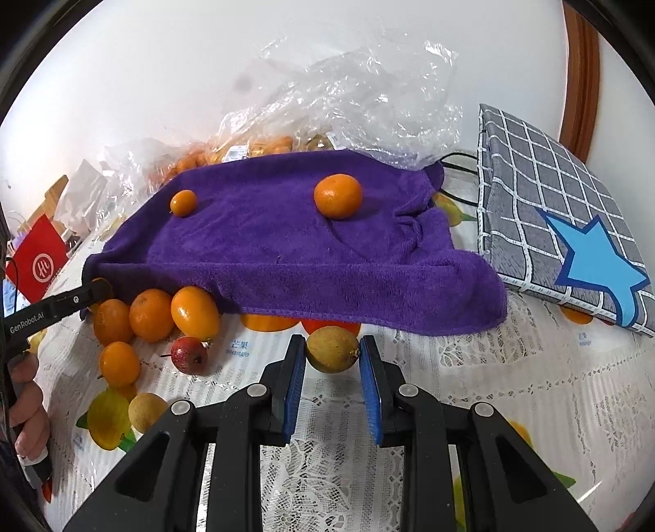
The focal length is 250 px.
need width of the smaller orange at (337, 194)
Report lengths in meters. 0.04 meters
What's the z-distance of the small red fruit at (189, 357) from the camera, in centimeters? 12 centimeters
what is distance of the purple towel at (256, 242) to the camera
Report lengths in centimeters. 21 centimeters
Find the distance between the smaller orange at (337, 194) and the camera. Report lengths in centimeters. 20 centimeters
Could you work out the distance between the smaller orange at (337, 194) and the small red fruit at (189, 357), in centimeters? 16 centimeters
